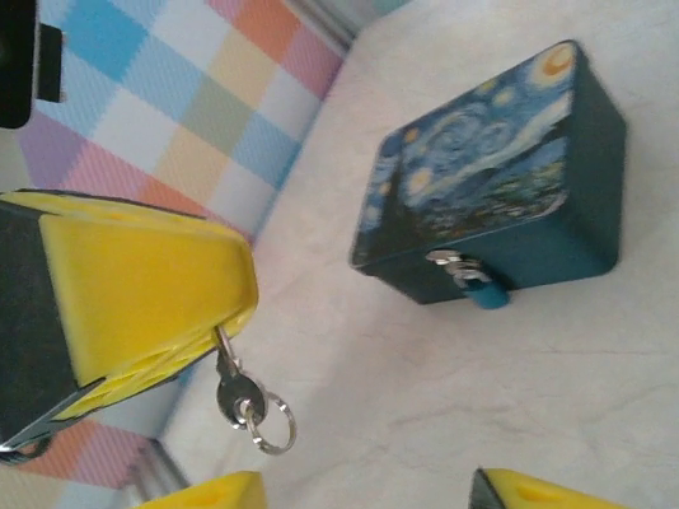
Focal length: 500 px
### Which half, top or bottom, does the small silvery key at (232, 393) occupy after the frame is given a three-quarter turn clockwise?
bottom

### Facing the lens head-on, would the dark-blue painted tin at (492, 180) be off to your right or left?
left

